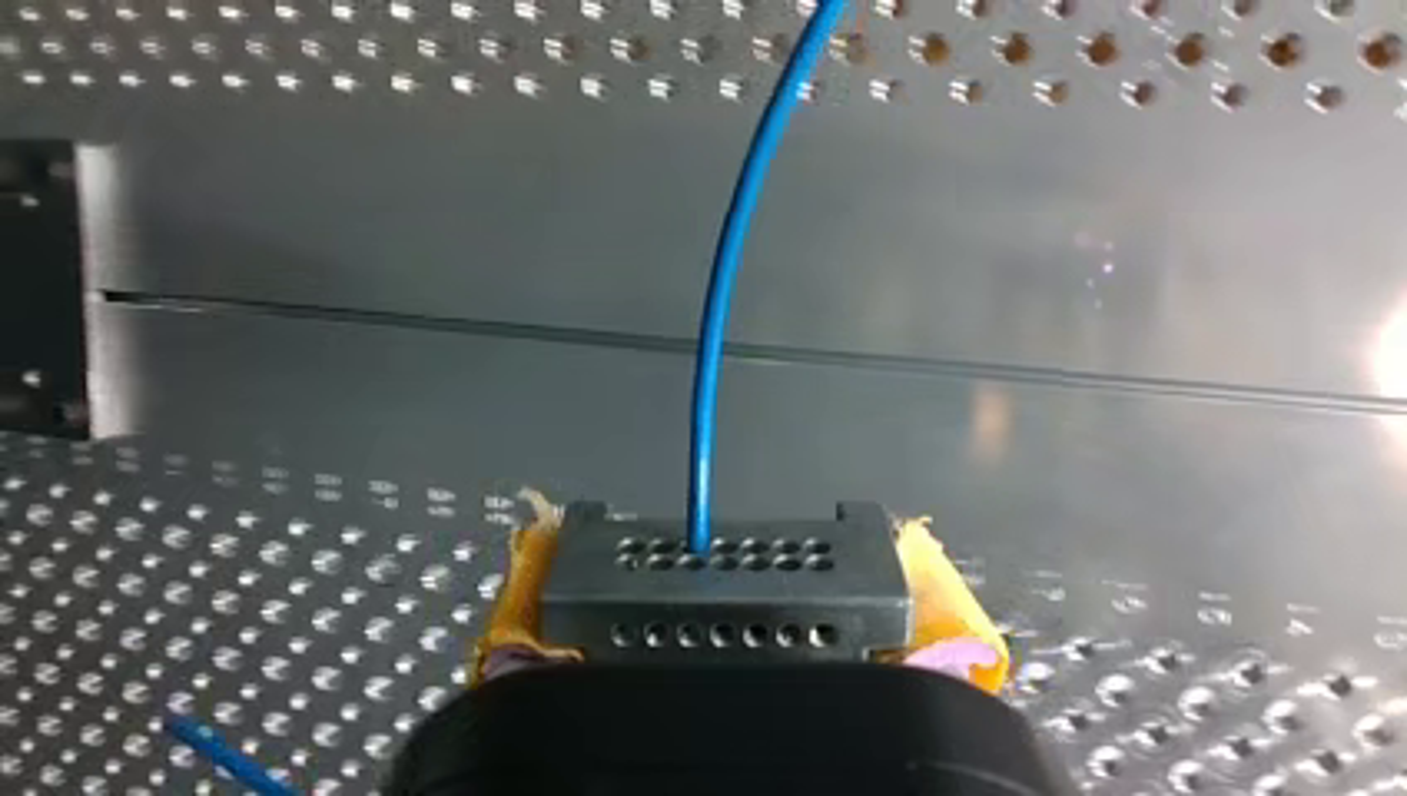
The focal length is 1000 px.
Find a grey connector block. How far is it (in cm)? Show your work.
Position in the image: (794, 595)
Endpoints: (549, 583), (904, 583)
Size in pixels = 904 - 549 = 355 px
Real size ~ 4.2 cm
Distance from the camera = focal length * real size / size in pixels = 1000 * 4.2 / 355 = 11.8 cm
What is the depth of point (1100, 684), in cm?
26.3
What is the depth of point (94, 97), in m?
0.326
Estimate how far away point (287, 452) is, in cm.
32.4
